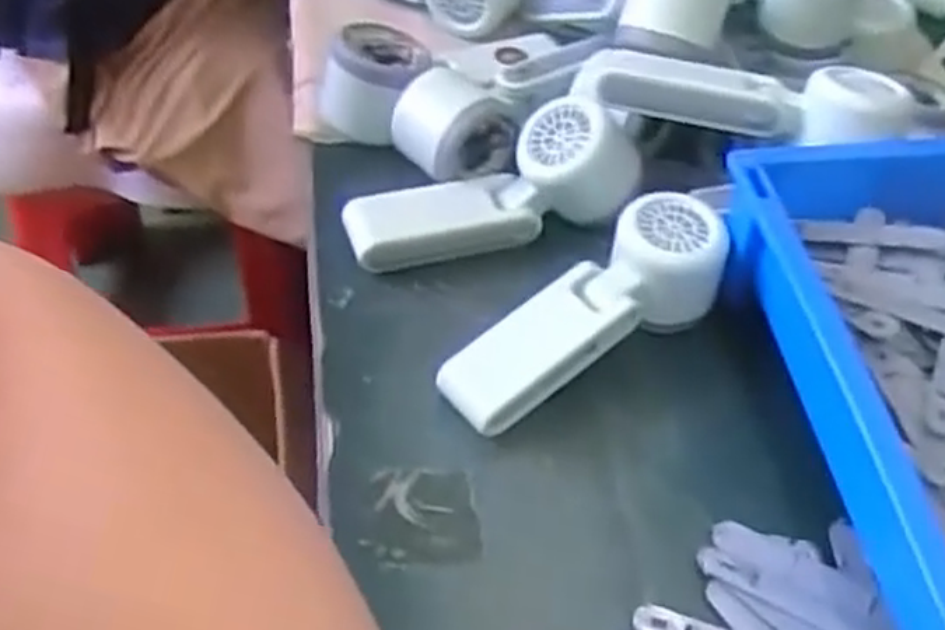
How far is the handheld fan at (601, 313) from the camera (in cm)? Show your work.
Edge pixels: (470, 424), (717, 212)
Actual span ~ 16.6 cm
Apparent span = sqrt((717 - 470)**2 + (424 - 212)**2) = 326 px
Focal length ~ 1030 px
Depth = focal length * actual span / apparent span = 1030 * 16.6 / 326 = 52.4 cm
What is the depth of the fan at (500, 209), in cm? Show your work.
Edge pixels: (361, 267), (629, 136)
Actual span ~ 16.5 cm
Apparent span = sqrt((629 - 361)**2 + (267 - 136)**2) = 298 px
Depth = focal length * actual span / apparent span = 1030 * 16.5 / 298 = 57.0 cm
